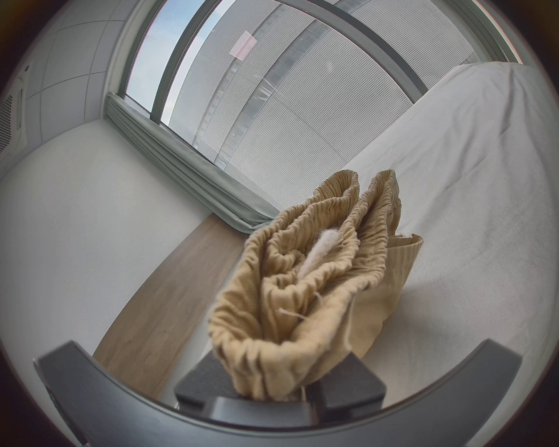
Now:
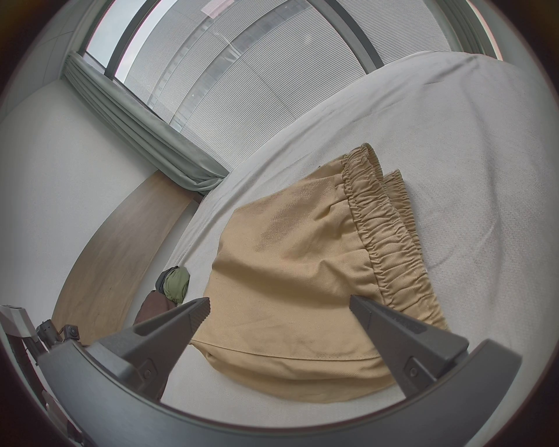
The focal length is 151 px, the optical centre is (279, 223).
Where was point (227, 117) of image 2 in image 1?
[278, 160]
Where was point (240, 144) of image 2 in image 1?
[293, 186]
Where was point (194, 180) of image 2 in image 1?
[249, 223]
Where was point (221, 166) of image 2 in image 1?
[275, 209]
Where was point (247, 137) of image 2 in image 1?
[300, 179]
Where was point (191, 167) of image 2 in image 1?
[245, 210]
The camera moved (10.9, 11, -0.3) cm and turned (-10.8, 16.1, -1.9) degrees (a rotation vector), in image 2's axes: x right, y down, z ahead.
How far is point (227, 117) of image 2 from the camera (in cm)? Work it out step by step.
In image 1: (278, 160)
Lens distortion: too large to triangulate
Depth ~ 92.0 cm
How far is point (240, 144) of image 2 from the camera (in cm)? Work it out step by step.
In image 1: (293, 186)
Lens distortion: too large to triangulate
Depth ~ 105.7 cm
